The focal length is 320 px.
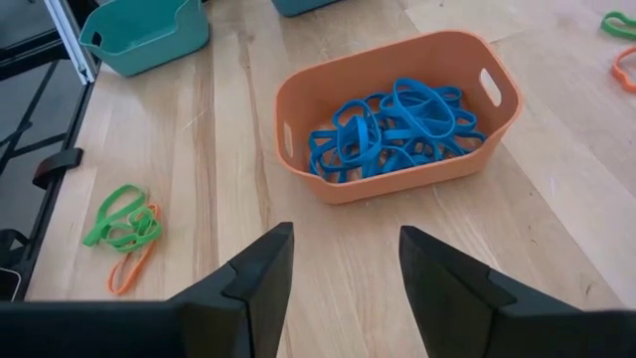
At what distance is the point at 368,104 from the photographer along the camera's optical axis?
10.68 inches

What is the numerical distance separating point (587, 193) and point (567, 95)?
8.9 centimetres

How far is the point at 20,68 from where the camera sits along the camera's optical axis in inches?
20.67

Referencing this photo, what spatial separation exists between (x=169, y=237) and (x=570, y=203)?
29.9 cm

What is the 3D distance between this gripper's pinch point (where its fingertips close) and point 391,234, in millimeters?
125

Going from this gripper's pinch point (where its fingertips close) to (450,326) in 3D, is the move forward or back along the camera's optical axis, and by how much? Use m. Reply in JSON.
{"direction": "back", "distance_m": 0.035}

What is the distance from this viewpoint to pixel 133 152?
13.56 inches

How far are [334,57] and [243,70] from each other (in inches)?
4.27

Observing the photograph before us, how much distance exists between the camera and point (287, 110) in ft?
0.826

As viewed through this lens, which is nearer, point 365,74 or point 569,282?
point 569,282

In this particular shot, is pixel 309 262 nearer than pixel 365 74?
Yes

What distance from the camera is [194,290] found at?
0.061 meters

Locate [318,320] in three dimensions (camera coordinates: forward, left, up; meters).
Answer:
(0.206, 0.000, -0.090)

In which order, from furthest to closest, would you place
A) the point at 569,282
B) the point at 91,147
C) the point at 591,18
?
the point at 91,147 → the point at 591,18 → the point at 569,282

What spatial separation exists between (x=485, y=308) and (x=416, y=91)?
21.2cm

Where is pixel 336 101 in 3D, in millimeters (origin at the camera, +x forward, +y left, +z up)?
(274, -15, 67)

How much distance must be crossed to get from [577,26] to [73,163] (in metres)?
0.521

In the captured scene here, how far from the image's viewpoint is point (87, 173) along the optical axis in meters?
0.345

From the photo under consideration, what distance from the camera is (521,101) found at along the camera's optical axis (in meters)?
0.186

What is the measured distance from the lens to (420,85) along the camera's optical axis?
0.793 feet

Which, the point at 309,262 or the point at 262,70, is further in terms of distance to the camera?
the point at 262,70

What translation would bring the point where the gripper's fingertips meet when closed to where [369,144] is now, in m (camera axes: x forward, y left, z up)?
(0.122, -0.026, 0.044)

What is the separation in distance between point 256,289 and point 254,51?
38.1 centimetres

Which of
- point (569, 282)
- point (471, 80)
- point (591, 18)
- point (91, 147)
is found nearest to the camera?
point (569, 282)

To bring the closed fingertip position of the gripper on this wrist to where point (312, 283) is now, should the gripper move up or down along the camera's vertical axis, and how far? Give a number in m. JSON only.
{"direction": "down", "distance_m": 0.052}

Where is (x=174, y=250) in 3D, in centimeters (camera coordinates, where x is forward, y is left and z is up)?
(26.3, 11.8, -5.7)

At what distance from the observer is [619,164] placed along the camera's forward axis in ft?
0.695
